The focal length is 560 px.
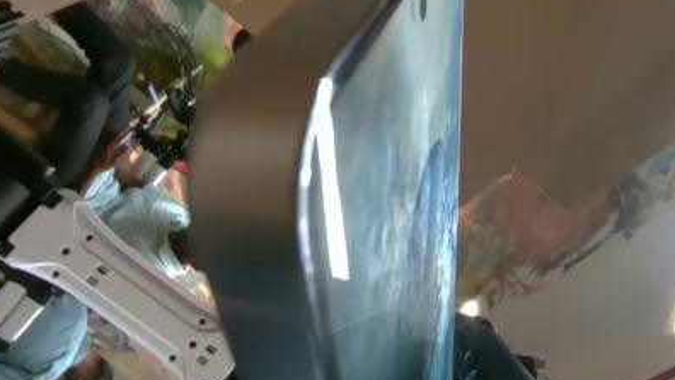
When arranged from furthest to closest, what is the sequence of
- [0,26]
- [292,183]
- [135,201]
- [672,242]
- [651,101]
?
[672,242] → [135,201] → [651,101] → [0,26] → [292,183]

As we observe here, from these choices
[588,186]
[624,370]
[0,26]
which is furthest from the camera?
[624,370]

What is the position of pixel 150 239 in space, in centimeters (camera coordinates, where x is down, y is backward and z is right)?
(15.1, -183.8, -57.4)

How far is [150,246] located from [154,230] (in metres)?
0.049

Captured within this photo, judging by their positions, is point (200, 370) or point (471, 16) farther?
point (471, 16)

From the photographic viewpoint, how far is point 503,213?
2.683 metres

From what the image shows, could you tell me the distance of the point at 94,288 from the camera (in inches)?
18.39

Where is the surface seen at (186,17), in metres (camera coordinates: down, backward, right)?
(-0.756, -2.481, -0.651)

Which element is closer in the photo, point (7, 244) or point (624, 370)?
point (7, 244)

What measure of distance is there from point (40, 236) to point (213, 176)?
47.9 centimetres

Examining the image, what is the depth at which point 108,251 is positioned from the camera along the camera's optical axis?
1.559 feet

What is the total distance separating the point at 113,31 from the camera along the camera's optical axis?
1658 mm

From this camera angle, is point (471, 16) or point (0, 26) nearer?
point (0, 26)

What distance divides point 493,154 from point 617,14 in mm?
307

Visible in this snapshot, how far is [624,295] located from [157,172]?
2267 mm

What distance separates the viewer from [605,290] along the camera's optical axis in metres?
2.722

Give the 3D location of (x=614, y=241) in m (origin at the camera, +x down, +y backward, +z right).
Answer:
(0.258, -2.598, 1.373)

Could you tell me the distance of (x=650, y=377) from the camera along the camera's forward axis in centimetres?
276.3

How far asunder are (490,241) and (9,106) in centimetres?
209.3

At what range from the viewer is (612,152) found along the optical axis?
0.880 meters

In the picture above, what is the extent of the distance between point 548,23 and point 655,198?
2036mm

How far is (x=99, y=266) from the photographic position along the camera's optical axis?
0.471 m

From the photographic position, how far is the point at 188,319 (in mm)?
475
